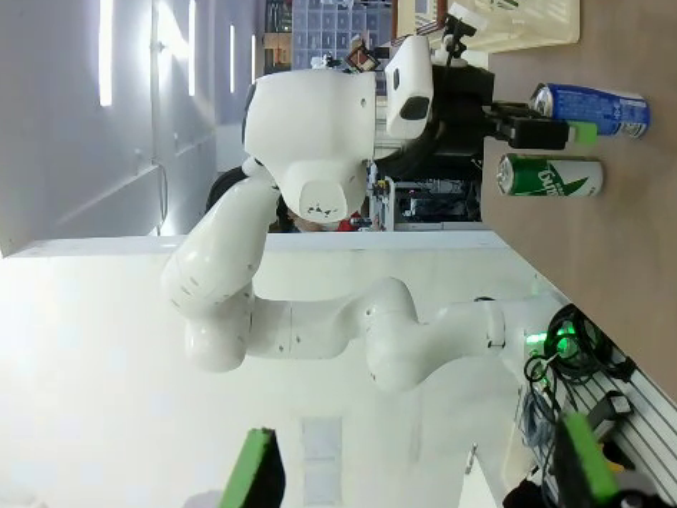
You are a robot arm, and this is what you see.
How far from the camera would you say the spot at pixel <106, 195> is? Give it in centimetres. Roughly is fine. 287
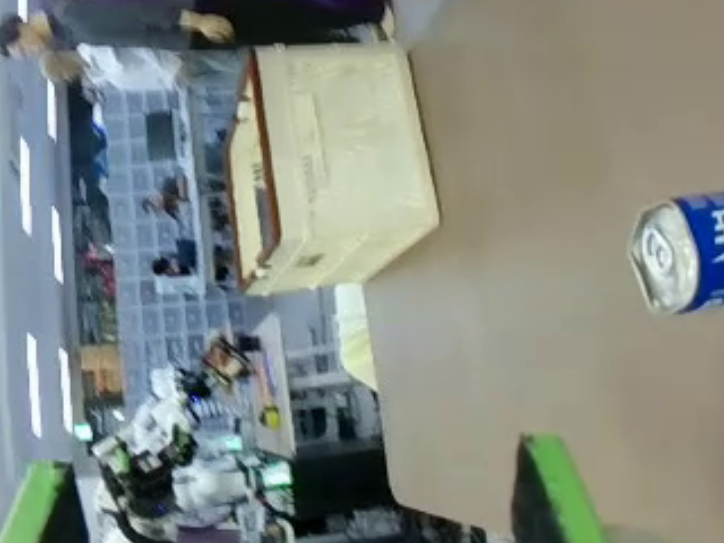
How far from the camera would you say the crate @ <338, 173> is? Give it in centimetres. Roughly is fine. 92
